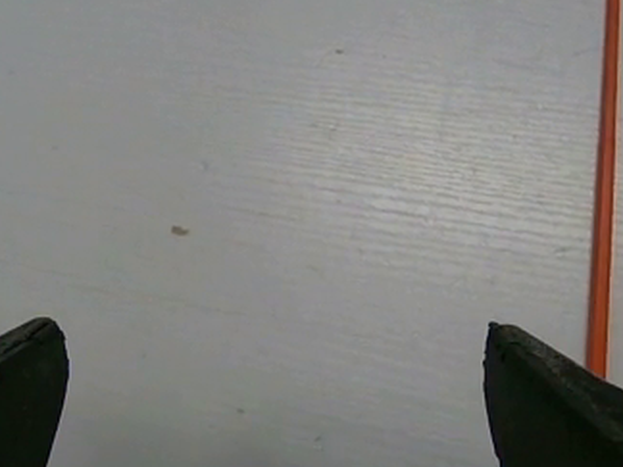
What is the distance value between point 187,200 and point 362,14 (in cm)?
10.8

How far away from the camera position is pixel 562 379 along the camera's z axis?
0.358 ft

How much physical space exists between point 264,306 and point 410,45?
124 mm

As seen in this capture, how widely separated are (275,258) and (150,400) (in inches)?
3.11

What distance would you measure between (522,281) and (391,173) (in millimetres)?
68

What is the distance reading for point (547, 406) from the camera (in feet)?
0.360

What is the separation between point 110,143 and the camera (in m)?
0.325

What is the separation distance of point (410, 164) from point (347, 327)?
72 millimetres

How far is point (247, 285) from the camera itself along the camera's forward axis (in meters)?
0.313

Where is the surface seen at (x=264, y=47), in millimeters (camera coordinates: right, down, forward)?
(-20, -79, 323)

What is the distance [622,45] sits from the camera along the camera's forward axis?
309mm

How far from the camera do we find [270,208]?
1.035 ft

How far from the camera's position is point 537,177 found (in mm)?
307

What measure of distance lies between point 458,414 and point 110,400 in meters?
0.143

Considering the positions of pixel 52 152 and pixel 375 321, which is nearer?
pixel 375 321

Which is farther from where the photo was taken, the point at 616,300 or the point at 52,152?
the point at 52,152

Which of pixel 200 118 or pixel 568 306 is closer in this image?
pixel 568 306

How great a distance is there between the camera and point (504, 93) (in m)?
0.312

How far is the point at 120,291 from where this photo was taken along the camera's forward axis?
318mm

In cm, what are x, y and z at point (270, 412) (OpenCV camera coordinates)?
(-1.7, 7.3, 30.6)

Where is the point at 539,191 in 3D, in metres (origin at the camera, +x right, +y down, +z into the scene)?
(0.092, -0.017, 0.306)
